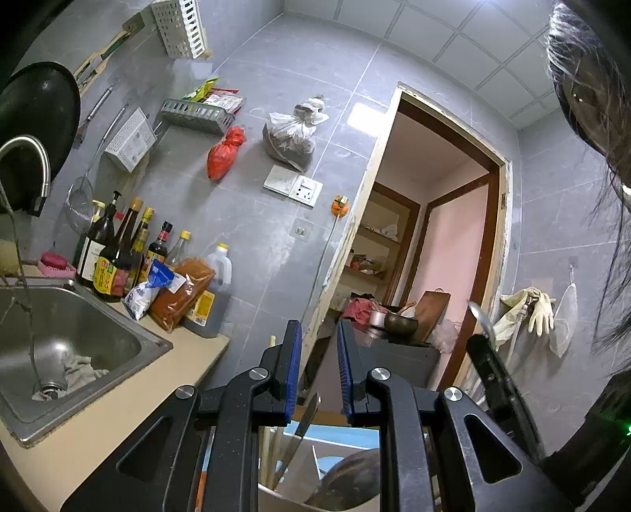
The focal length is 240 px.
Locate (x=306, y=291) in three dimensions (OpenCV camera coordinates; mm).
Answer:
(-31, 76, 728)

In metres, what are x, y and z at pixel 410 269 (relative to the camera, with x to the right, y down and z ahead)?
(0.822, 0.027, 2.013)

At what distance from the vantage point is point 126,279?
47.5 cm

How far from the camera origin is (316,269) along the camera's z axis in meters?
0.737

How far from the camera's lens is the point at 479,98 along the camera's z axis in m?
0.953

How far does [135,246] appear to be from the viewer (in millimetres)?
535

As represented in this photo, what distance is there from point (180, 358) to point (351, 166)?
75.2 cm

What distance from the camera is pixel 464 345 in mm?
905

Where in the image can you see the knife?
[307, 412]

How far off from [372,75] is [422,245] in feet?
4.925

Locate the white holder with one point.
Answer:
[300,497]

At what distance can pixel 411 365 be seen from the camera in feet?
3.865

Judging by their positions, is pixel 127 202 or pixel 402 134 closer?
pixel 127 202

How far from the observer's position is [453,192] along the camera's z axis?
66.30 inches

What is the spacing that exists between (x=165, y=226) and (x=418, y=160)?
2.002m

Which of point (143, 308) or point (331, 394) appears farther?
point (331, 394)

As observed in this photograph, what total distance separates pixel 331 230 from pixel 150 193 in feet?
2.070

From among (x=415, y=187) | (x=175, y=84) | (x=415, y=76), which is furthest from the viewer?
(x=415, y=187)

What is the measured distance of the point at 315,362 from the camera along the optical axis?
165.2cm
